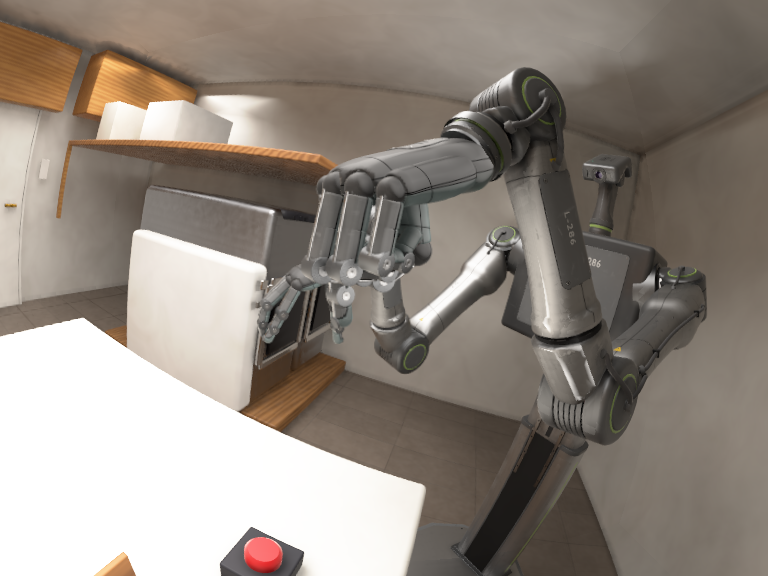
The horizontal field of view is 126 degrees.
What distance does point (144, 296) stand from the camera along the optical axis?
201.4 centimetres

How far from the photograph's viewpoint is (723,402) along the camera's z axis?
99.3 cm

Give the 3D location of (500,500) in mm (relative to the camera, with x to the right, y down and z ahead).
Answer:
(405, 739, 1010)

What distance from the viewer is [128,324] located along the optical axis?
82.60 inches

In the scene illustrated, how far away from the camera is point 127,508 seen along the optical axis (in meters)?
0.365

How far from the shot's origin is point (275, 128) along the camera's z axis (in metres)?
3.181

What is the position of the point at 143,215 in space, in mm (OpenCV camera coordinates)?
(-1761, -531, 2092)

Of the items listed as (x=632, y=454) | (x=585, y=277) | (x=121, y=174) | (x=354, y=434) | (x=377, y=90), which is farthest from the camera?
(x=121, y=174)

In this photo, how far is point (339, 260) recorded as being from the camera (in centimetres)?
21.7

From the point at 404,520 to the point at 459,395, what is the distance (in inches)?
105.45

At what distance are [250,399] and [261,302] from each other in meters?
1.798

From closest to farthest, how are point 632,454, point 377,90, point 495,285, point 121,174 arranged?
point 495,285 → point 632,454 → point 377,90 → point 121,174

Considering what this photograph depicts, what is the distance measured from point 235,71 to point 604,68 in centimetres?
331.7

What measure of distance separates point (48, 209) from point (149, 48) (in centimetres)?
194.0

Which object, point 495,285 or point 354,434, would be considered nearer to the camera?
point 495,285

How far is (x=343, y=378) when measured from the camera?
3099 millimetres

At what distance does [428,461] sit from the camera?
83.86 inches

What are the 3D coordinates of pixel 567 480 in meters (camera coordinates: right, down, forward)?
(0.582, 0.611, 0.881)

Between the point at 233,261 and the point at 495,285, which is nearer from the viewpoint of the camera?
the point at 495,285

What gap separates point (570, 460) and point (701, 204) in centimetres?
183.9

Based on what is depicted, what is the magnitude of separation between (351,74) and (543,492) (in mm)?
3221

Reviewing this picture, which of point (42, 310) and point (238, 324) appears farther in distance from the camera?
point (42, 310)

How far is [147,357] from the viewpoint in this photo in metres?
2.080
